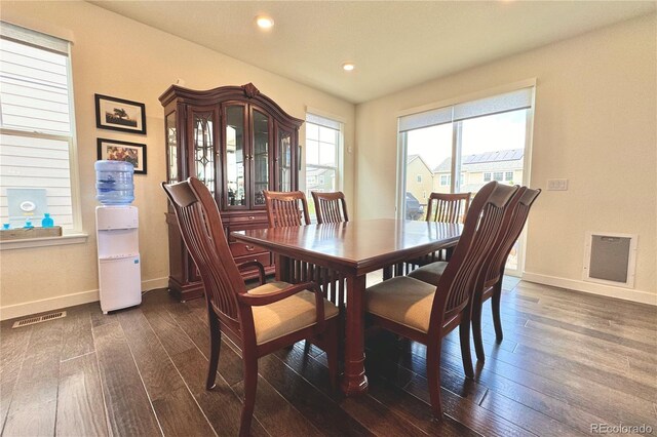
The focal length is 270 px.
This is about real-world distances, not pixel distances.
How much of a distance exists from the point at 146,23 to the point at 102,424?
3.21 m

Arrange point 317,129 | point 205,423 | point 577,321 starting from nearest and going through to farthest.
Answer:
point 205,423
point 577,321
point 317,129

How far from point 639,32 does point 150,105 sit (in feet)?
15.2

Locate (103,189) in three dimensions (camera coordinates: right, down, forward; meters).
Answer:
(-1.97, -0.26, 2.37)

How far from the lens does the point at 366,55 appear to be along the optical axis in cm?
312

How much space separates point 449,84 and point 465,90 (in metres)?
0.25

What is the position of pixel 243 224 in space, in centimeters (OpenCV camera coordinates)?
(-90, 6, 289)

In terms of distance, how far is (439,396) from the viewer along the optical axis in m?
1.21

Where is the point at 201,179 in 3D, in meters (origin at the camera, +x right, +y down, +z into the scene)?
(-1.25, -0.39, 2.67)

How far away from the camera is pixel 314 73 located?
3604mm

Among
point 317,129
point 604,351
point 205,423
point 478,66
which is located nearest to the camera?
point 205,423

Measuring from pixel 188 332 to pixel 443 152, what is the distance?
371 centimetres

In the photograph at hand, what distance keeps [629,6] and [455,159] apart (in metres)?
1.92

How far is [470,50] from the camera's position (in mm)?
2998

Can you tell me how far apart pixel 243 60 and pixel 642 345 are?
4.40 m

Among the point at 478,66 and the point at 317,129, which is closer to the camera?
the point at 478,66

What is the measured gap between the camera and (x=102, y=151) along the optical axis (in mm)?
2459

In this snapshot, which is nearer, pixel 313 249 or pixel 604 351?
pixel 313 249

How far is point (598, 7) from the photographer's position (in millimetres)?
2328

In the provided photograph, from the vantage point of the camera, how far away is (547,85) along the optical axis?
2.93 metres

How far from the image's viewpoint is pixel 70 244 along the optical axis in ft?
7.73

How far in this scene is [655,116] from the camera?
2410mm

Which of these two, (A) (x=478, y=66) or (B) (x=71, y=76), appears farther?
(A) (x=478, y=66)
